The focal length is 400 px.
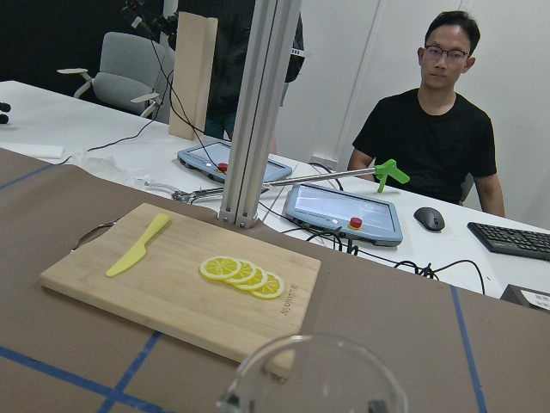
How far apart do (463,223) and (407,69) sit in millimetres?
1430

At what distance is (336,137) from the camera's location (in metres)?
2.601

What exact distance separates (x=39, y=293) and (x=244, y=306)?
25.7 cm

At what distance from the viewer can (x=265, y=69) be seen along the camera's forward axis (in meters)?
0.602

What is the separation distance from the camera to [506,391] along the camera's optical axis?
0.510 m

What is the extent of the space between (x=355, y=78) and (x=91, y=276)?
222.1 centimetres

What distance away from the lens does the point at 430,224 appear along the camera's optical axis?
112.6cm

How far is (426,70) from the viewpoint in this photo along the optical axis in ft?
4.830

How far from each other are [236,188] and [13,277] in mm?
348

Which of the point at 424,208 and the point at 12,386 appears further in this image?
the point at 424,208

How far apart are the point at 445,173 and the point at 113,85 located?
1964 millimetres

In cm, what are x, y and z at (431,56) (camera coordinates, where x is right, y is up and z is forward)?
(56.4, 53.9, 144.0)

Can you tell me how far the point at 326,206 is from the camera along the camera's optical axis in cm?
106.4

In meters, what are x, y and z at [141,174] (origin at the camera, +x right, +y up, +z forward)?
(-0.355, 0.082, 1.048)

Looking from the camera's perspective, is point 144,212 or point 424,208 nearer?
point 144,212

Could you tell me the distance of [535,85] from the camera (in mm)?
2240

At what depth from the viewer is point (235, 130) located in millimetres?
653

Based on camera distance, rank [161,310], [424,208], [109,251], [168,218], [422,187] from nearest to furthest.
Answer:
[161,310] → [109,251] → [168,218] → [424,208] → [422,187]

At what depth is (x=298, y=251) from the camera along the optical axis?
69.4 cm

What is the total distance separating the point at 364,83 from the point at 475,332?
81.44 inches

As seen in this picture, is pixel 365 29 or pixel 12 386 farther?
pixel 365 29

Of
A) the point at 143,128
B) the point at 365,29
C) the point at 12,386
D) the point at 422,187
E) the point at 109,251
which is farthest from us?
the point at 365,29

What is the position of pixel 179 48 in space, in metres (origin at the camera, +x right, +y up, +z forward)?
(-0.309, 0.500, 1.269)
